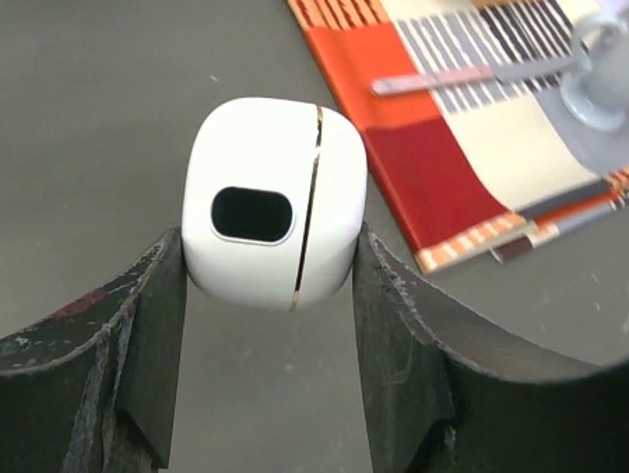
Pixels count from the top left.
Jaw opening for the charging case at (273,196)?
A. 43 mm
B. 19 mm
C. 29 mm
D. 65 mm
A.
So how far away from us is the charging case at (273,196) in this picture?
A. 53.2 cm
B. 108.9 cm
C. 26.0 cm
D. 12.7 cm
D.
